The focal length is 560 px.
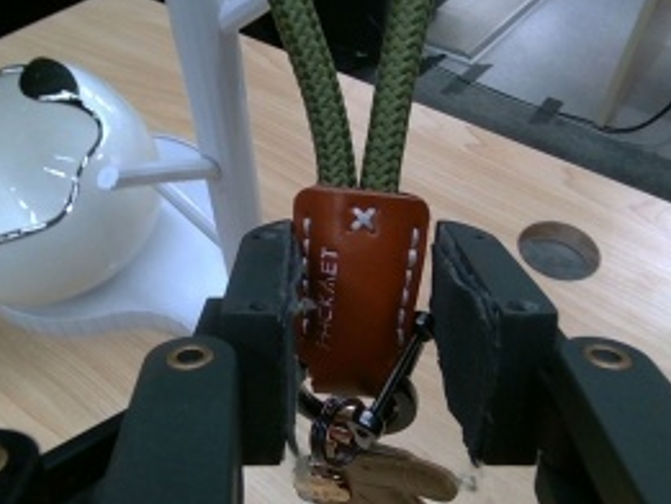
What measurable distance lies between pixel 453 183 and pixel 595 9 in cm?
184.3

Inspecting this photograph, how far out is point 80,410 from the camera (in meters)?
0.28

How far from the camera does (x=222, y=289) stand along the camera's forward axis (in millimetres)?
317

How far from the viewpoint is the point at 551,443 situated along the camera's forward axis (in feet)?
0.25

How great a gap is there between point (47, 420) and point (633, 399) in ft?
0.95

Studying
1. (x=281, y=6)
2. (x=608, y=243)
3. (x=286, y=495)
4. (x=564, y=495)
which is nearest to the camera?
(x=564, y=495)

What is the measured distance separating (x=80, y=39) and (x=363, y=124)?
1.009 feet

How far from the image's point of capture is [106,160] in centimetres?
26.0

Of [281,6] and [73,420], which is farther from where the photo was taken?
[73,420]

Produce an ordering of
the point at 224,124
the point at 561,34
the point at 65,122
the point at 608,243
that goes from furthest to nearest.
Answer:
1. the point at 561,34
2. the point at 608,243
3. the point at 65,122
4. the point at 224,124

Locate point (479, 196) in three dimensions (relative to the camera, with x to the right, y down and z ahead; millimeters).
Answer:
(98, -38, 382)

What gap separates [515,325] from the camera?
0.242ft

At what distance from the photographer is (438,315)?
0.10 meters

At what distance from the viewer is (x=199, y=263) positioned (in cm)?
33.1

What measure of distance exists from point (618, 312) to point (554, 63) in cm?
154.4

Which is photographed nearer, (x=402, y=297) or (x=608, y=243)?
(x=402, y=297)

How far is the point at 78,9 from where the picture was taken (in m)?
0.57

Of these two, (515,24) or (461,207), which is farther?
(515,24)

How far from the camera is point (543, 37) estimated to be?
175.3 centimetres

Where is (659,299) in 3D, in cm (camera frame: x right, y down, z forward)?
(18.6, 2.7, 32.6)

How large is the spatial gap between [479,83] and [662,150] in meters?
0.50

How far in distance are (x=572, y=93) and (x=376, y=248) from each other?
1.66 m

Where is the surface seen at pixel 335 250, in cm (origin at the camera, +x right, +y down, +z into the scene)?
(0.0, 0.0, 9.4)
